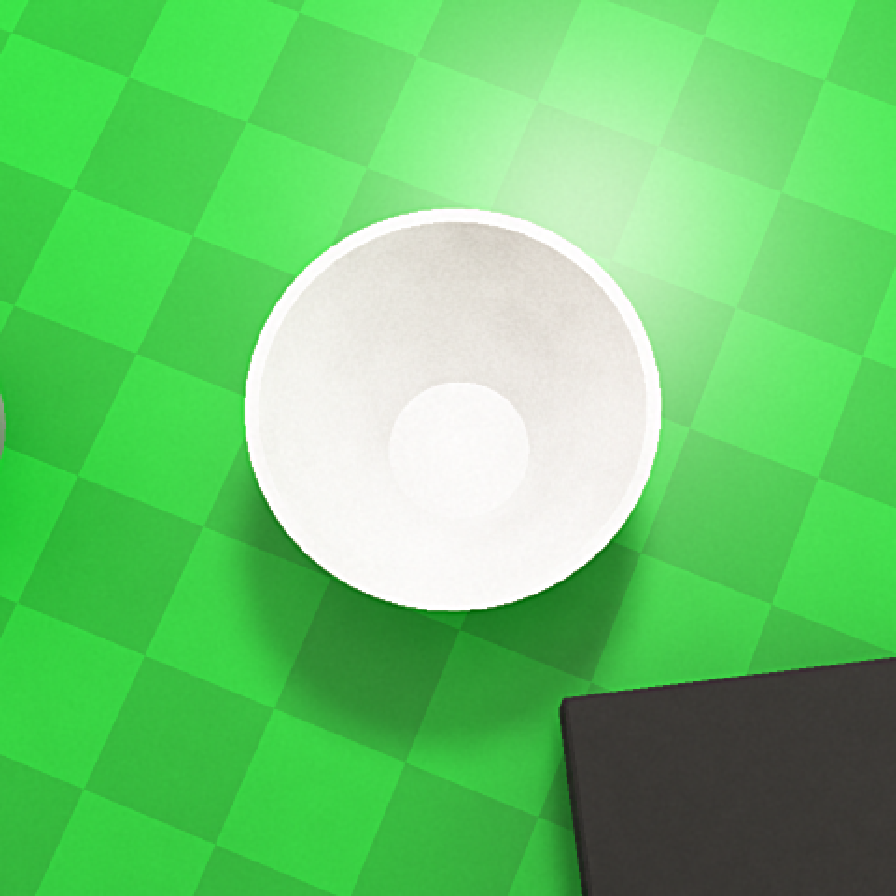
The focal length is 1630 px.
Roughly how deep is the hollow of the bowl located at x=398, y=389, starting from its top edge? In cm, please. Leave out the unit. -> 3.9
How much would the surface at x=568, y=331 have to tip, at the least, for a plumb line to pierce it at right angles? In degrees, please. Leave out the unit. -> 59
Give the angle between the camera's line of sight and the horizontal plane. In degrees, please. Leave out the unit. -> 76
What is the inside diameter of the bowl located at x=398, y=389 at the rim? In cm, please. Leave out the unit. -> 7.7
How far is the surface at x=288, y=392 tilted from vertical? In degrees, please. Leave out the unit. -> 28
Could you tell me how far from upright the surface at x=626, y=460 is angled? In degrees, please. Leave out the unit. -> 26
